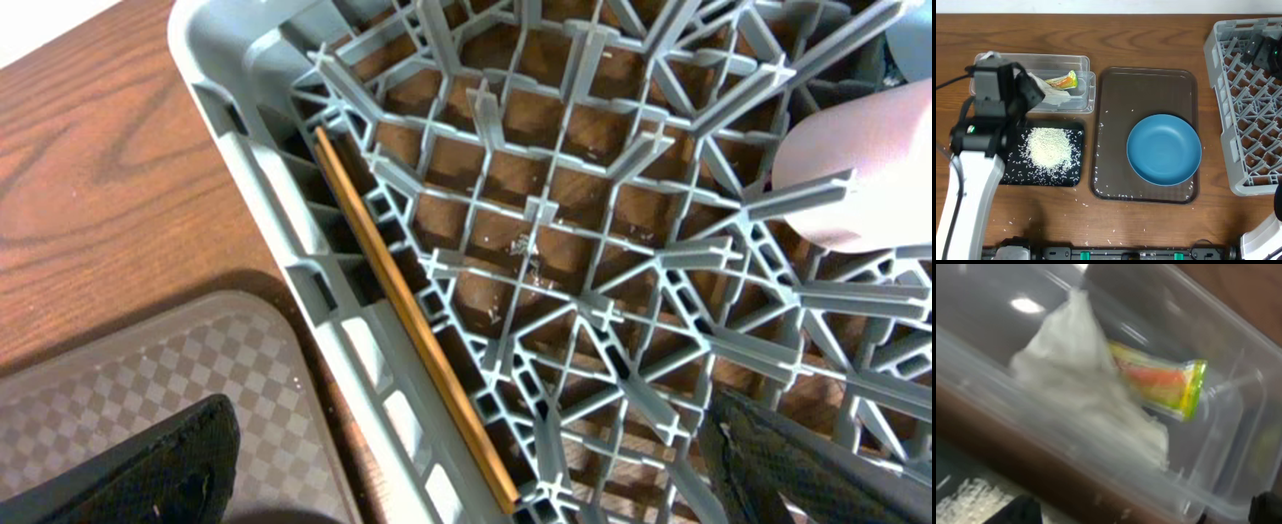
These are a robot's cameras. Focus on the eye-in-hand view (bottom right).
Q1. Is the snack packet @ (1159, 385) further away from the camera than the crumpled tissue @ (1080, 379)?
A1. yes

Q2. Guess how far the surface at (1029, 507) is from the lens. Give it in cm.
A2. 10 cm

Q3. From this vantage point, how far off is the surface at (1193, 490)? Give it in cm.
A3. 25 cm

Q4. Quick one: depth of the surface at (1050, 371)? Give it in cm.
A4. 29 cm

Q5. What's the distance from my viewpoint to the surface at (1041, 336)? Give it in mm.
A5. 305 mm

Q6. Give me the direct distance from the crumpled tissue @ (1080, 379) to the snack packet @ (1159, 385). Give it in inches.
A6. 3 in

